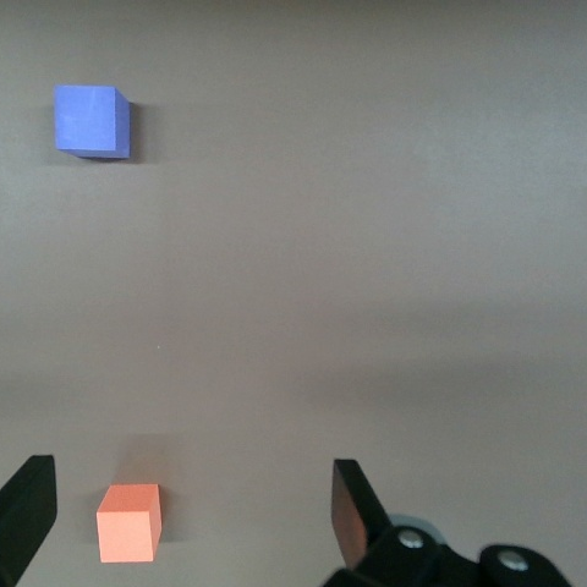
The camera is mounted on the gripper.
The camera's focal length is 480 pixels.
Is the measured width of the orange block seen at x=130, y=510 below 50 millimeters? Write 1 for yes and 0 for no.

0

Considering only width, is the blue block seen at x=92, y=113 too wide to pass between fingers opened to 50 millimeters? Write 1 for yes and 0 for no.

1

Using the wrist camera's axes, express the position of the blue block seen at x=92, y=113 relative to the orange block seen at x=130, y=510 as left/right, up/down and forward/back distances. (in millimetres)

left by 18, up by 423 and back by 90

